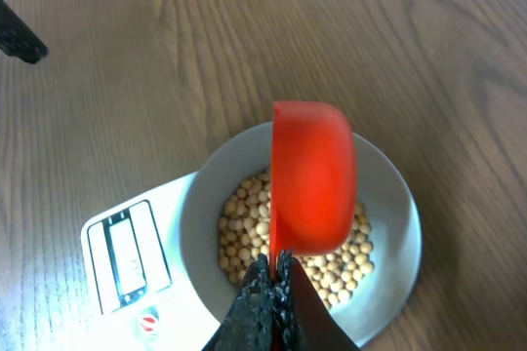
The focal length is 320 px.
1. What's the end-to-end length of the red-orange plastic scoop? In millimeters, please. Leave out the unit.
57
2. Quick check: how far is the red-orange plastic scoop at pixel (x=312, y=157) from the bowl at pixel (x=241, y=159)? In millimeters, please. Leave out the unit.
91
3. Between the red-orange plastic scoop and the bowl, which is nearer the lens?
red-orange plastic scoop
